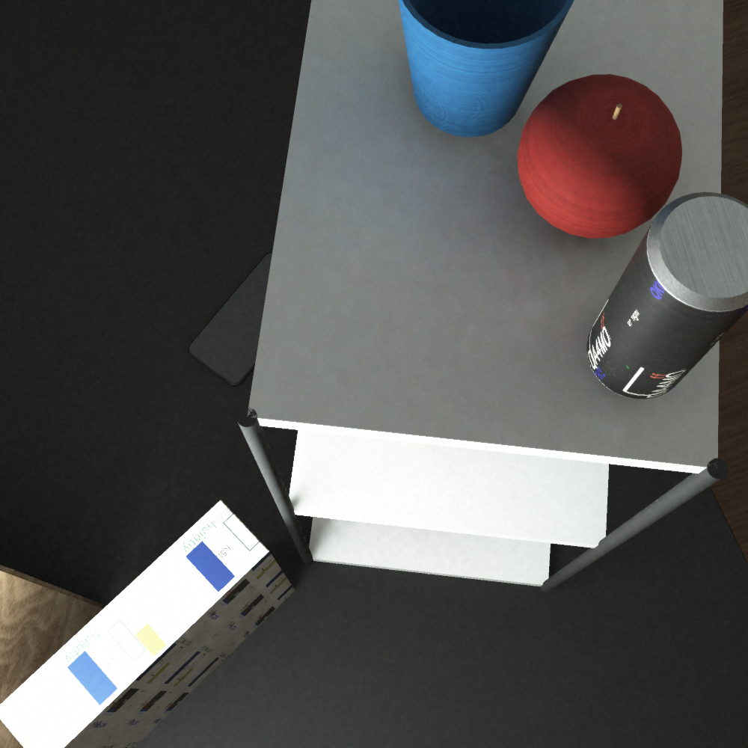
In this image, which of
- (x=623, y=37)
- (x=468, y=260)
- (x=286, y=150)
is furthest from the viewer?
(x=286, y=150)

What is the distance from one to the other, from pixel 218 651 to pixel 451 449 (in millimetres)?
320

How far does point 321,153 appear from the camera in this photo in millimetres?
585

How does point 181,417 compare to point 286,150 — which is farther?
point 286,150

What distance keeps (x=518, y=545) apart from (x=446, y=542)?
0.072 meters

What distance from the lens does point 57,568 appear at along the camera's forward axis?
105.8 cm

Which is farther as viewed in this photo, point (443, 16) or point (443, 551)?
point (443, 551)

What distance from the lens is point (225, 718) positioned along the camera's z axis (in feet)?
3.329

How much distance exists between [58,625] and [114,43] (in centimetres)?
70.2

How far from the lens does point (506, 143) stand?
587 mm

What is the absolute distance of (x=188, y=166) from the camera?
119.8cm

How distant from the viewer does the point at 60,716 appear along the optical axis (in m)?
0.748

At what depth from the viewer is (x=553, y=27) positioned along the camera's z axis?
49.1cm

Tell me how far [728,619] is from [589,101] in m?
0.702

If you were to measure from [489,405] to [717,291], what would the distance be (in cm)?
15.5

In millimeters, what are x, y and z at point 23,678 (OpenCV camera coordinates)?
(-294, 255, 875)

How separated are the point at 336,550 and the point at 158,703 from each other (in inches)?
9.08

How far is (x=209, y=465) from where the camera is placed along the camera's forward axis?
42.97 inches

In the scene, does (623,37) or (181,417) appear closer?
(623,37)

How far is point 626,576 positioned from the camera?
105.7cm

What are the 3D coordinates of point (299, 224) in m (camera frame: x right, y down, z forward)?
(-0.041, -0.082, 0.571)

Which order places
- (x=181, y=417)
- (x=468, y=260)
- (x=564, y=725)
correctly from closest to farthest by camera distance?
(x=468, y=260) < (x=564, y=725) < (x=181, y=417)

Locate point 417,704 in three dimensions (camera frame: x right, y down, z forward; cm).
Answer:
(4.3, 32.3, 101.9)
